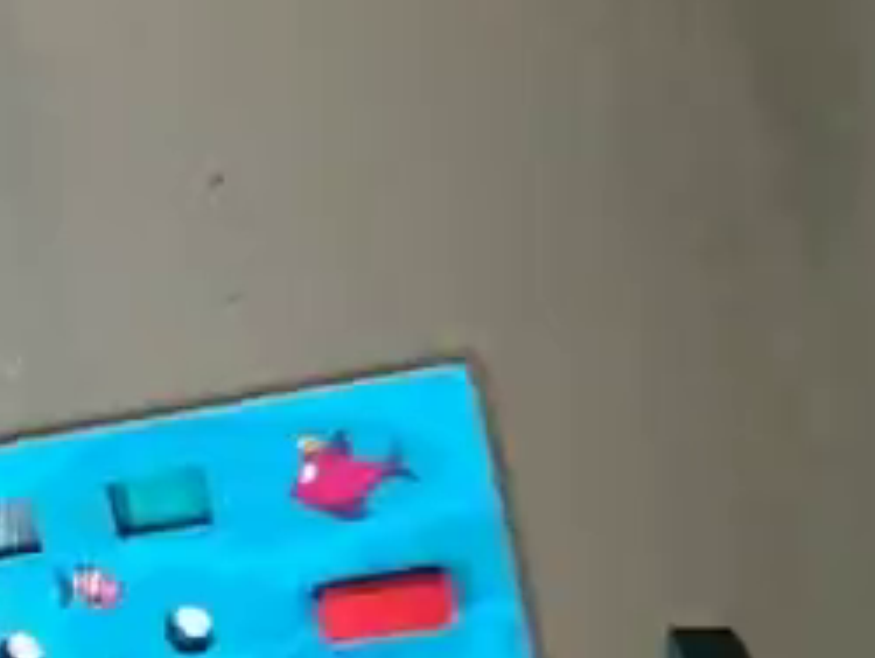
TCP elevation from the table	0.170 metres
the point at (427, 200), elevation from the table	0.000 metres
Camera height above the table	0.318 metres
